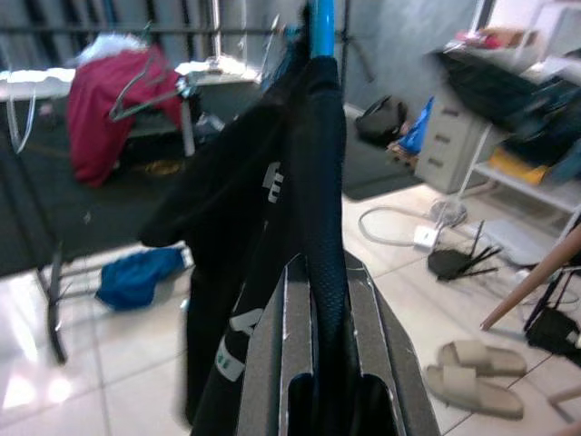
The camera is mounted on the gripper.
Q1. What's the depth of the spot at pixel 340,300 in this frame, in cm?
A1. 8cm

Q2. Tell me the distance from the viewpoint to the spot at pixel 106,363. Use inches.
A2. 43in

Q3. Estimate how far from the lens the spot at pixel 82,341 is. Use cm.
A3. 116cm

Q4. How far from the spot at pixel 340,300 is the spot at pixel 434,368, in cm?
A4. 122cm

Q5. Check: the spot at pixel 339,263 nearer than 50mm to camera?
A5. No

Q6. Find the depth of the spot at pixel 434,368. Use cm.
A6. 113cm

